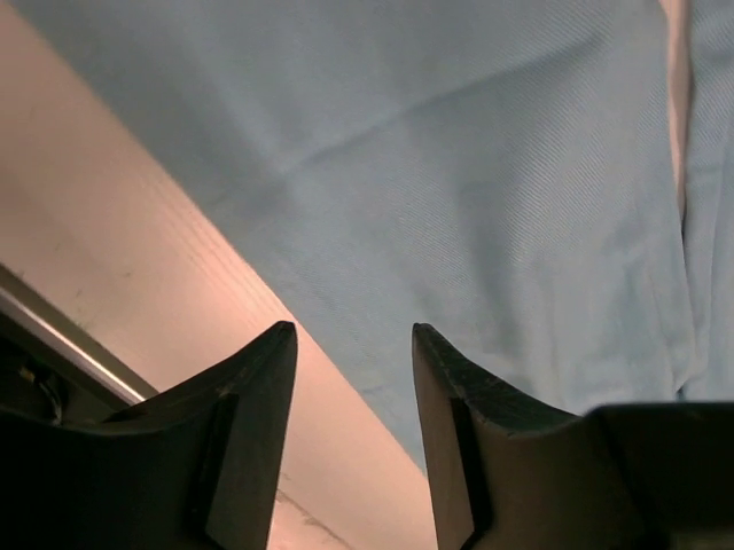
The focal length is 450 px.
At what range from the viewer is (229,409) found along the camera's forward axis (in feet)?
0.271

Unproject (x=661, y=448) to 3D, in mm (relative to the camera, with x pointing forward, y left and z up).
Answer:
(32, -21, -12)

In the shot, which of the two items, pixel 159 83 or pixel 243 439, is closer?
pixel 243 439

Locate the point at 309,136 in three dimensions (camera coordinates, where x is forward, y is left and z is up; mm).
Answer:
(189, 26, 61)

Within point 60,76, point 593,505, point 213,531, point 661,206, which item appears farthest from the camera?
point 661,206

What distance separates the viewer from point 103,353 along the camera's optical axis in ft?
0.765

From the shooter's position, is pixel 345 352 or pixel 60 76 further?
pixel 345 352

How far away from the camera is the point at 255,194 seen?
0.199m

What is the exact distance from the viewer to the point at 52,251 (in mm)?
199

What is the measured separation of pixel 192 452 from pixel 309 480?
0.934ft

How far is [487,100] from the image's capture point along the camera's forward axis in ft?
0.627

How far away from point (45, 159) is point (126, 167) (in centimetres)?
3.0

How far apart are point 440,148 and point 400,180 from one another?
0.023 metres

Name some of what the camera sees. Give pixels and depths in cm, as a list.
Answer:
- trousers (493, 172): 20.9 cm

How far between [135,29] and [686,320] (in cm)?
32.5

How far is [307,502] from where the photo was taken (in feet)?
1.110

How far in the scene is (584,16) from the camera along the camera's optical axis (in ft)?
0.582

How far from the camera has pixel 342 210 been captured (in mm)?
211
